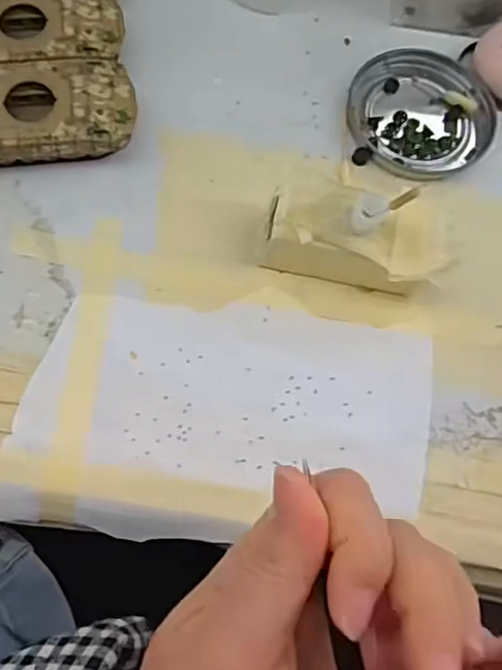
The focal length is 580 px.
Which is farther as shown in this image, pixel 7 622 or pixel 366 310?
pixel 7 622

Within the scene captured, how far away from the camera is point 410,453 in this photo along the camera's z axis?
10.99 inches

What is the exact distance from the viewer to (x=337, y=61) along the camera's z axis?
0.34 m

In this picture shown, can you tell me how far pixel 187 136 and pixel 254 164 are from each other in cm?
3.9

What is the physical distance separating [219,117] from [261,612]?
0.826 feet

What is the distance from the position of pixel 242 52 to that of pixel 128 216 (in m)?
0.12

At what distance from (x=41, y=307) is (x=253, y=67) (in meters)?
0.18

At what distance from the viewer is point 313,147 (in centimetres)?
32.3

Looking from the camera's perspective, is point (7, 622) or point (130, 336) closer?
point (130, 336)

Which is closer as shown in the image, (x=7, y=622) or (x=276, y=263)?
(x=276, y=263)

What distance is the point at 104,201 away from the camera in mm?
292

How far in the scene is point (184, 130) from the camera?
0.31m

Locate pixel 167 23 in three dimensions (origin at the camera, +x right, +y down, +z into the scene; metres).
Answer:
(-0.049, -0.180, 0.333)

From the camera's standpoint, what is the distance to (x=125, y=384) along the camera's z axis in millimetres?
264

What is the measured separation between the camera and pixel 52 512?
0.25 metres

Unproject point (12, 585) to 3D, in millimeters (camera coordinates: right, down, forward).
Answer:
(-157, 165, 366)

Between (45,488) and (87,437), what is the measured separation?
2.8cm

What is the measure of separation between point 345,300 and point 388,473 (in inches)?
3.33

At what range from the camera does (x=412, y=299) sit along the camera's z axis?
11.95 inches

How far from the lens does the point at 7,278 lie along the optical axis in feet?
0.90

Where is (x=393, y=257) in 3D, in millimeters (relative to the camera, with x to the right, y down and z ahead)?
(62, -34, 271)
